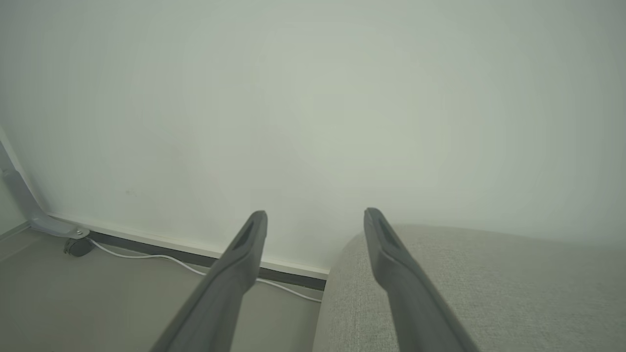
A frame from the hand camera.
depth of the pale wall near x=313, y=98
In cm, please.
43.0 centimetres
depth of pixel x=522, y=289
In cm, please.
22.5 centimetres
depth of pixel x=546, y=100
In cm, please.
35.6 centimetres
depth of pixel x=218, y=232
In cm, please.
64.9 centimetres
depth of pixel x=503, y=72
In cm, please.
35.2 centimetres
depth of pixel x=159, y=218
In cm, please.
66.7 centimetres
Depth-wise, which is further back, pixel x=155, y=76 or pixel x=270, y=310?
pixel x=270, y=310
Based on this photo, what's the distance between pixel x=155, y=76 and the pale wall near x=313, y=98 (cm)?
32.2 centimetres
